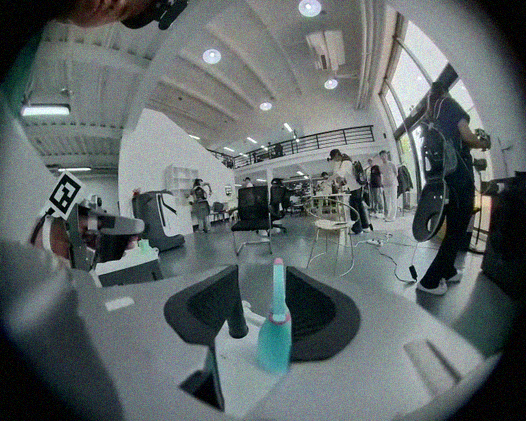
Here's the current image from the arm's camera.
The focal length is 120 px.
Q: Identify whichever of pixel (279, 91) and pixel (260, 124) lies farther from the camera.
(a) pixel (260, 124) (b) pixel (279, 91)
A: (a)
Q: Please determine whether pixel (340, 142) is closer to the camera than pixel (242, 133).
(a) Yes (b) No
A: (a)
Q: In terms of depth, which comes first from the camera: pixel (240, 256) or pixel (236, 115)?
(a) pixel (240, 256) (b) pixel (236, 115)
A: (a)
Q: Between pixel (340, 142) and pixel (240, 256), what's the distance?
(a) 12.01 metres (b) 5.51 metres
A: (b)
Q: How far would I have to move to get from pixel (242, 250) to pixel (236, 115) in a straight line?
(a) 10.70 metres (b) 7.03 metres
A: (b)
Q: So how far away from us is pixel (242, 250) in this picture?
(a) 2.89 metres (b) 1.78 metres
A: (b)
